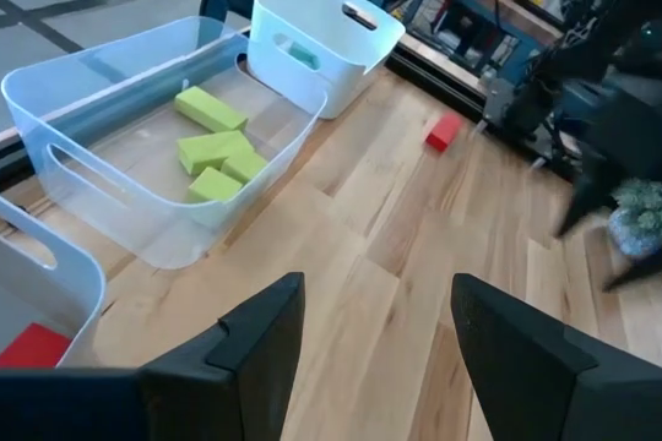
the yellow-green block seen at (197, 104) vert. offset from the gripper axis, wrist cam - up: 3.4 cm
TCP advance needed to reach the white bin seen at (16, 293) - 9.6 cm
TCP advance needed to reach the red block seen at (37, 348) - 6.8 cm
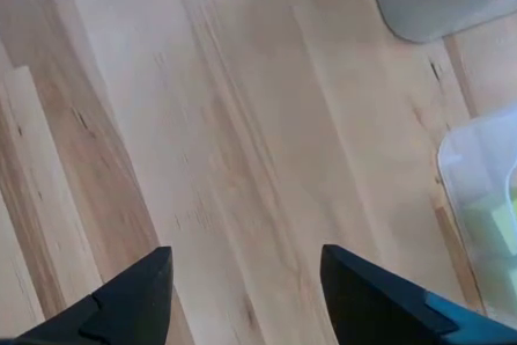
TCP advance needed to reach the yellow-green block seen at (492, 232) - 9.8 cm
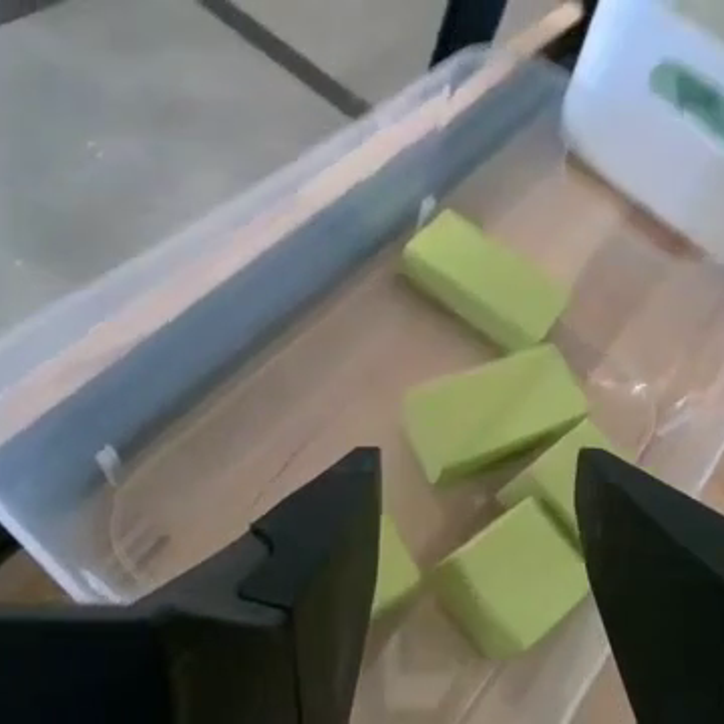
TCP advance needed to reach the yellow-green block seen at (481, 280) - 13.9 cm
